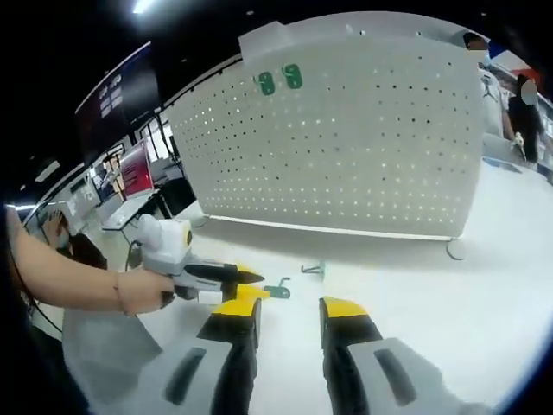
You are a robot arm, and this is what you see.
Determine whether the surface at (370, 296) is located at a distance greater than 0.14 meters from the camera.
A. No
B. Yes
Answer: B
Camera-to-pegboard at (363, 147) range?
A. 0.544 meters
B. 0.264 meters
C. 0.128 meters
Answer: B
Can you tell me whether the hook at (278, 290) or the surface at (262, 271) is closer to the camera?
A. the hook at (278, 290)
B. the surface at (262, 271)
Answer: A
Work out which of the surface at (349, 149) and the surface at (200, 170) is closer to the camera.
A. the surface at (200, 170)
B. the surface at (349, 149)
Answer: B
